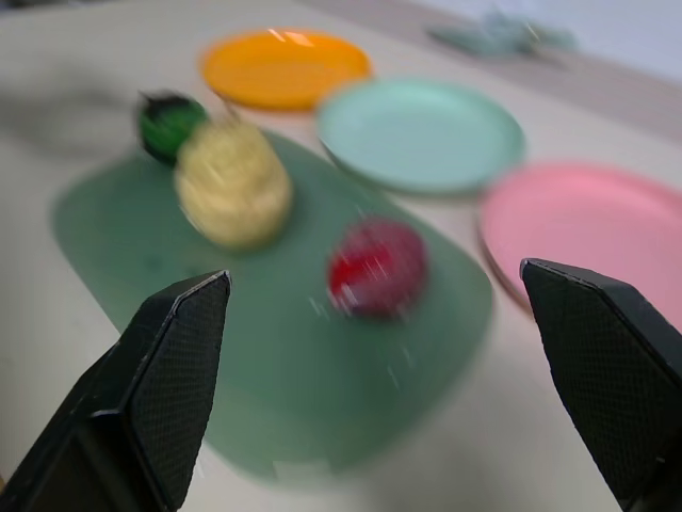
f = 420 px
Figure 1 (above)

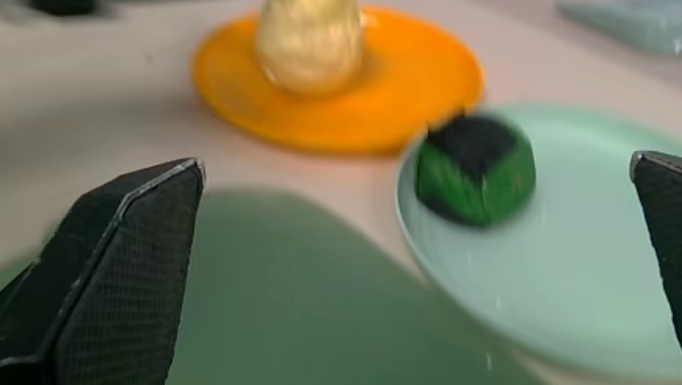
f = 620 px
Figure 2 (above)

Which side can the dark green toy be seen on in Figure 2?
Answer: right
